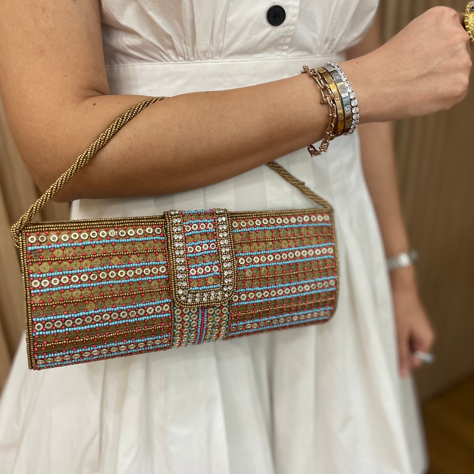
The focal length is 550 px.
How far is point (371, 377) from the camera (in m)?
0.58
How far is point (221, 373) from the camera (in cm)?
53.1
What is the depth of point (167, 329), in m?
0.45
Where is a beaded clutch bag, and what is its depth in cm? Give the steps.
Location: (170, 274)
Edge pixels: (26, 288), (336, 260)
Span in the image = sqrt((336 - 26)^2 + (288 - 260)^2) = 311 px
Physical span: about 25.5 cm
Depth = focal length * physical span / span in the image = 550 * 25.5 / 311 = 45.1 cm
